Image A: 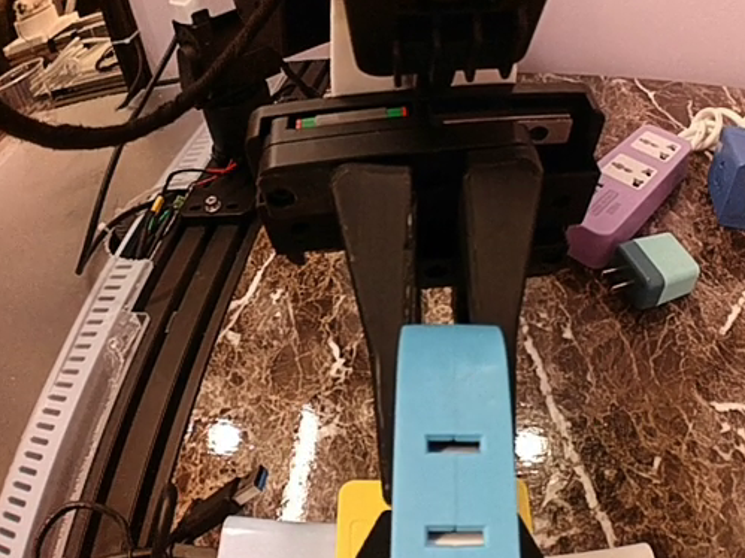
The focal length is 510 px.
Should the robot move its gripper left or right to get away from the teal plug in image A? Left
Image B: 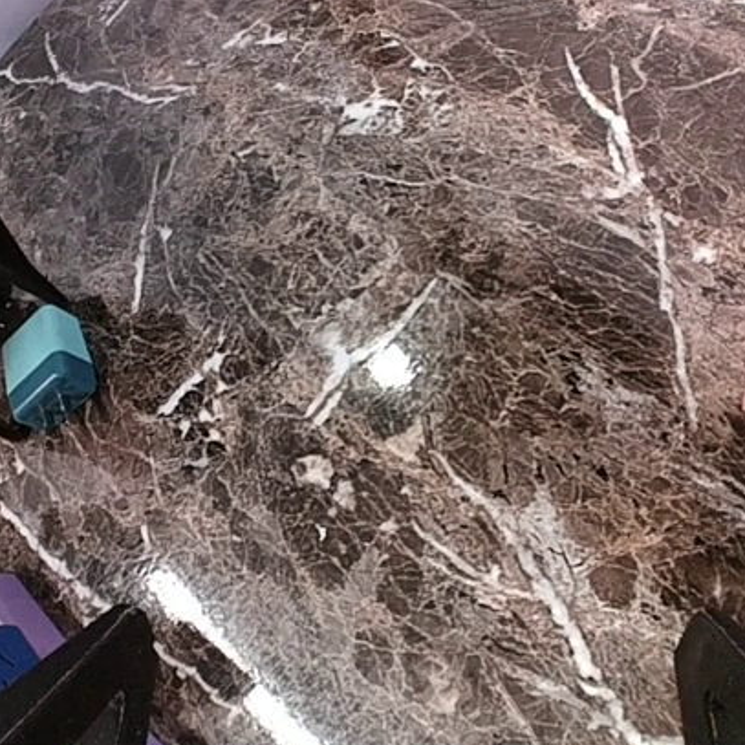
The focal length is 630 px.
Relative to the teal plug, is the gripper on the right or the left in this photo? Right
